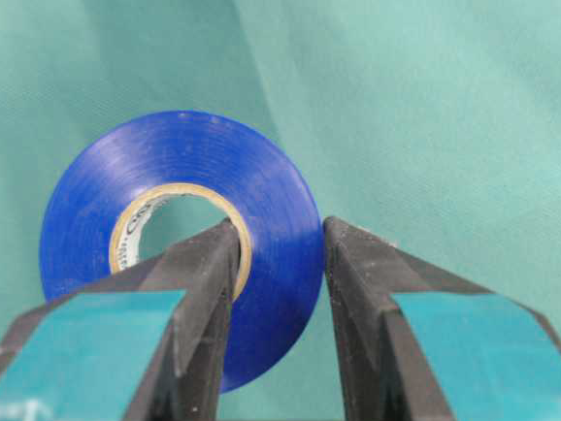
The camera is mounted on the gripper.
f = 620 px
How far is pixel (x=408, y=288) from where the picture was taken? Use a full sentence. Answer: Along the camera's viewing axis, pixel (x=408, y=288) is 10.8 cm out.
